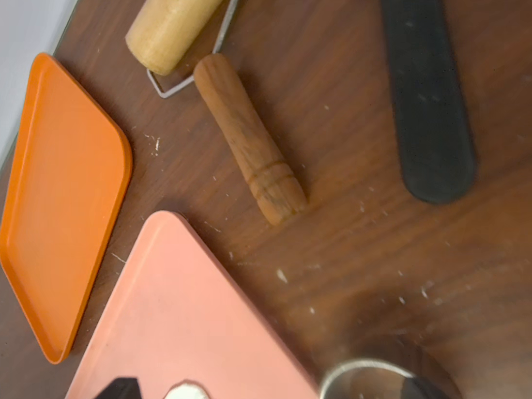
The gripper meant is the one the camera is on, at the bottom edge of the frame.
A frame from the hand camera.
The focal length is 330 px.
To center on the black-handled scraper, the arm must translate right.
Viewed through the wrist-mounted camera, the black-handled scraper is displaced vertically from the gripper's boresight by 7.4 centimetres up.
